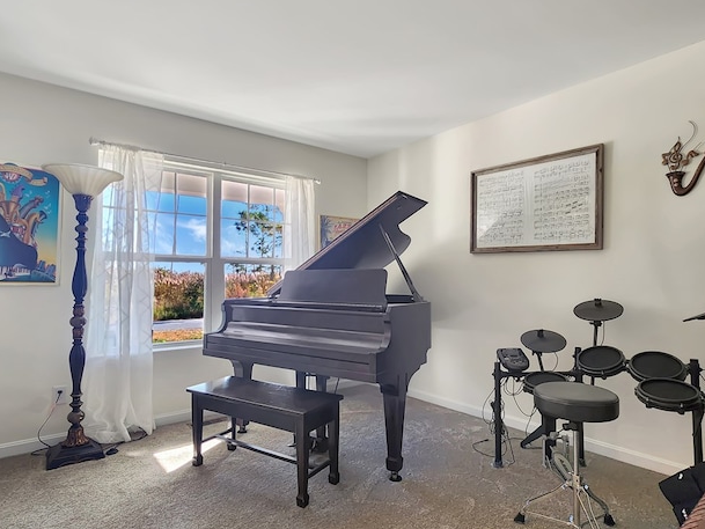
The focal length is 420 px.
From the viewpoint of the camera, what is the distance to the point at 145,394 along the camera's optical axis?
3.25 meters

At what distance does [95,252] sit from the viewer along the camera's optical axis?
10.2 ft

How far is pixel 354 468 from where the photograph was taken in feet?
8.77

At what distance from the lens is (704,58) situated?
255 centimetres

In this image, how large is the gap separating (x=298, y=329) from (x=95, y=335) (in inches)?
61.9

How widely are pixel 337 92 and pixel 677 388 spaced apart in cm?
283

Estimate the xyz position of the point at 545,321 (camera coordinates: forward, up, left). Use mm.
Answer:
(3277, -442, -1505)

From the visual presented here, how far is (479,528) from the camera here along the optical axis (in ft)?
6.75

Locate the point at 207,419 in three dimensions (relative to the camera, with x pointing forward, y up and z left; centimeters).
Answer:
(357, -133, 124)

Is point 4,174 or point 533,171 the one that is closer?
point 4,174

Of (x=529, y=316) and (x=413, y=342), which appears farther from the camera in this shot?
(x=529, y=316)

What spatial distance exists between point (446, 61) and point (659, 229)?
175 centimetres

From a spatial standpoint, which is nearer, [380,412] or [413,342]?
[413,342]

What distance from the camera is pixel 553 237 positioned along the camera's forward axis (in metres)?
3.23

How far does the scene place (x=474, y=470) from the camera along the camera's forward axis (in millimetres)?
2664

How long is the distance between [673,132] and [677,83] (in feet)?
0.99

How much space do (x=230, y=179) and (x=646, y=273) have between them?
3423mm

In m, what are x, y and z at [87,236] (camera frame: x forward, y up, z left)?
(3.14, 0.21, 2.01)

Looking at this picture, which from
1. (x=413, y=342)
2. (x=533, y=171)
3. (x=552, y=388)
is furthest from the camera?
(x=533, y=171)

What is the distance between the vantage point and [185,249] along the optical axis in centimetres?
370

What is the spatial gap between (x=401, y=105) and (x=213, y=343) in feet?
7.88

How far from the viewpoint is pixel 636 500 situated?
2.31 metres

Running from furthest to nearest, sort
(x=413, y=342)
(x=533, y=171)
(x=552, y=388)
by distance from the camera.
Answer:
(x=533, y=171) > (x=413, y=342) > (x=552, y=388)
